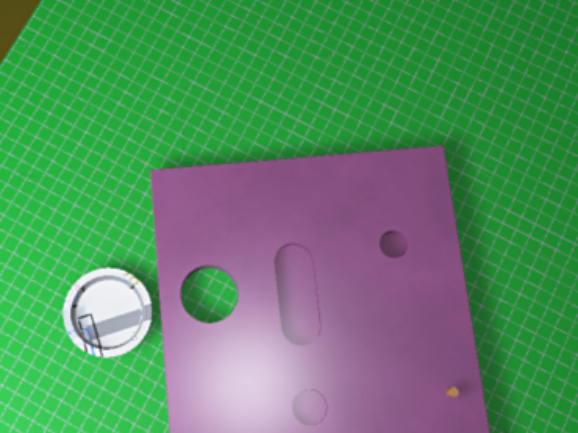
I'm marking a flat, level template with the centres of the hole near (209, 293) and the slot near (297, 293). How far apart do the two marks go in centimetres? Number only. 5
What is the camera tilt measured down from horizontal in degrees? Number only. 76
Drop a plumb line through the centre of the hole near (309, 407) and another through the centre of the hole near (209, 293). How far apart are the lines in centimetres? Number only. 9
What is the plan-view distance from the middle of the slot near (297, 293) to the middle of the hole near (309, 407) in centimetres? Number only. 7
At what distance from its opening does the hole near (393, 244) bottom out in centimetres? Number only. 1
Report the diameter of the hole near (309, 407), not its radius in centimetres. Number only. 2
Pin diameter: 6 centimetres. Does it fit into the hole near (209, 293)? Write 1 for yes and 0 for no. 0
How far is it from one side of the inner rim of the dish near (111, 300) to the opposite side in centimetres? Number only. 5
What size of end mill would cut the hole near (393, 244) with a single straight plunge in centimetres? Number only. 2
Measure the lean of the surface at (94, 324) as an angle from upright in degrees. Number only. 90
